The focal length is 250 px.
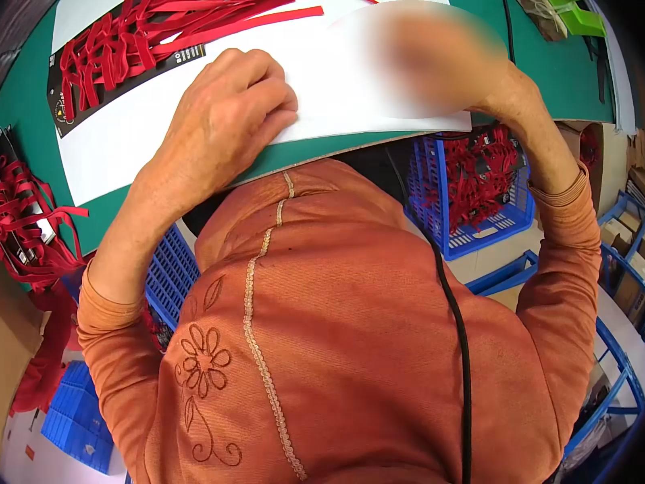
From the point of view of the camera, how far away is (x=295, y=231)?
210 millimetres

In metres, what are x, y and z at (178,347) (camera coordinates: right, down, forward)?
(-0.112, 0.084, 0.159)

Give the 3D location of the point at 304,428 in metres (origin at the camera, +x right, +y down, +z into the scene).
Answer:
(-0.007, 0.103, 0.109)

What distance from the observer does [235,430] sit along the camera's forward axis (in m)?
0.11

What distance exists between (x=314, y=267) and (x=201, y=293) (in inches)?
3.58

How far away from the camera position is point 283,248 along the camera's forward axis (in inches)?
7.85

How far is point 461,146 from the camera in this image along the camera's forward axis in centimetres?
68.3

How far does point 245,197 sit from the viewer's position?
12.04 inches

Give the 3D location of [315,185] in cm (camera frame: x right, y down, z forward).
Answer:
(-0.8, -6.7, 29.0)

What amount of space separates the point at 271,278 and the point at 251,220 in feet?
0.35

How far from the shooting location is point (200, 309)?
0.16 m

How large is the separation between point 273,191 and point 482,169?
732 mm

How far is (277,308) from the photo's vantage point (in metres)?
0.16

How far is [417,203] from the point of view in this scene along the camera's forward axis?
2.897 feet

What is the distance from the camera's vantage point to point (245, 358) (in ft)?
0.46

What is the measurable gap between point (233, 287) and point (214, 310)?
2.3cm
